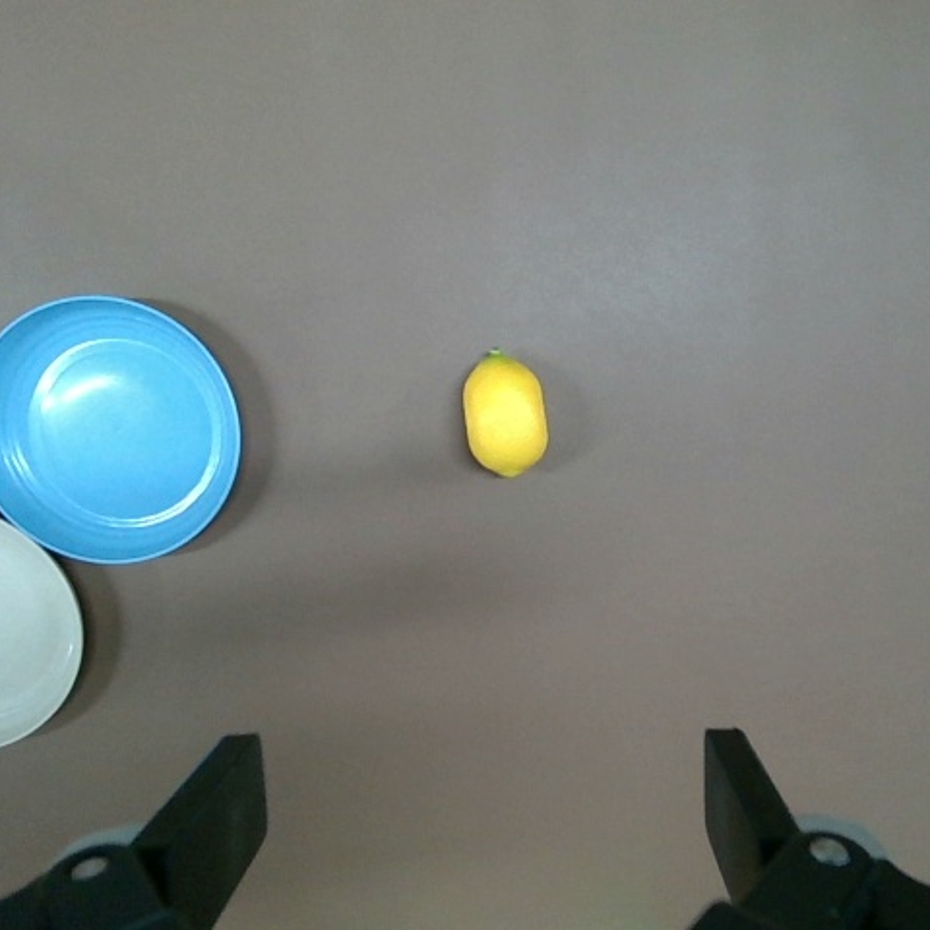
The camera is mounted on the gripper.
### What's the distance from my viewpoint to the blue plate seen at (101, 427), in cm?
About 56.6 cm.

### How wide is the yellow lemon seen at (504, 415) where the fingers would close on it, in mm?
About 59 mm.

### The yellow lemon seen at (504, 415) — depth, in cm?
About 52.1 cm.

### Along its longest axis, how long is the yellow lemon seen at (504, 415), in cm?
About 9.3 cm.

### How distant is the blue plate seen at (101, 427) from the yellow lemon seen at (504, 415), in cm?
About 31.2 cm.

